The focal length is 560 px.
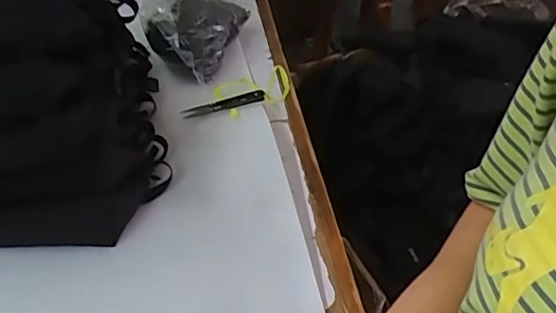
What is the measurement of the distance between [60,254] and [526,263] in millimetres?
420

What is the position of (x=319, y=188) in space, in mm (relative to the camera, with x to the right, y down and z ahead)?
(44, 34, 600)

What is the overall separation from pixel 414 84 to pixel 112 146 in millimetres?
600

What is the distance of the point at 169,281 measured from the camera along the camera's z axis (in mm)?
498

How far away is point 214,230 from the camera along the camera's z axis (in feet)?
1.785

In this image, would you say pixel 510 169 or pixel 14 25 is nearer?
pixel 510 169

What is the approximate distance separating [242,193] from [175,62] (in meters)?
0.226

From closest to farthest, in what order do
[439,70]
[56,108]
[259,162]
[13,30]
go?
[13,30] → [56,108] → [259,162] → [439,70]

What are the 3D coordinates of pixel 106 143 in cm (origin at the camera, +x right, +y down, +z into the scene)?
(-16.7, -1.3, 54.0)

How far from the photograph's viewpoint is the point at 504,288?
0.227m

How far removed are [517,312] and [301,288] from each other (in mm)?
299

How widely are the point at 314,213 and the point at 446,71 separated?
0.523 metres

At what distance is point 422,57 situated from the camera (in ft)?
3.310

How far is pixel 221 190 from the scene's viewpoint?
0.577 meters

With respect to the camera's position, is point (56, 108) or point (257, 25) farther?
point (257, 25)

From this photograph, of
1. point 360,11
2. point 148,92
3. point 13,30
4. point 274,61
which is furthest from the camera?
point 360,11

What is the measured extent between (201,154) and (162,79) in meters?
0.164

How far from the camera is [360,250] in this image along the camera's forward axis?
94.3 centimetres

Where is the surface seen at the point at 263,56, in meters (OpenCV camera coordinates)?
(-0.020, -0.139, 0.787)

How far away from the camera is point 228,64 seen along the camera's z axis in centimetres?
73.1

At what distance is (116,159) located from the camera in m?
0.544

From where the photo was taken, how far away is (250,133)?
64.3 centimetres

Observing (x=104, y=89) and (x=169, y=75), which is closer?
(x=104, y=89)
